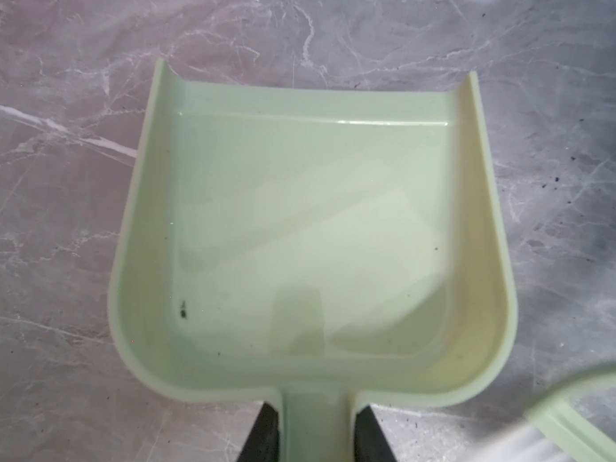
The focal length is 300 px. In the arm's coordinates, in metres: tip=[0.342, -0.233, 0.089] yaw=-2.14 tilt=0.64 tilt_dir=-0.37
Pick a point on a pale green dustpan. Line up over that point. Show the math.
Pale green dustpan: at (366, 167)
Where the gripper would land: (313, 409)
Error right in the picture: about 0.021 m
Error up in the picture: about 0.091 m
Picture right, in the arm's axes = (cos(yaw), sin(yaw)) = (cos(-2.14), sin(-2.14)) = (-0.539, -0.842)
Picture up, in the arm's axes = (-sin(yaw), cos(yaw)) = (0.842, -0.539)
Move = error right * picture right + error up * picture up = 0.021 * (-0.539, -0.842) + 0.091 * (0.842, -0.539) = (0.065, -0.067) m
New position = tip + move = (0.342, -0.233) + (0.065, -0.067) = (0.407, -0.300) m
Length of the move = sqrt(0.065^2 + (-0.067)^2) = 0.093 m
Lined up already (within 0.02 m)? 0.093 >= 0.02, so no
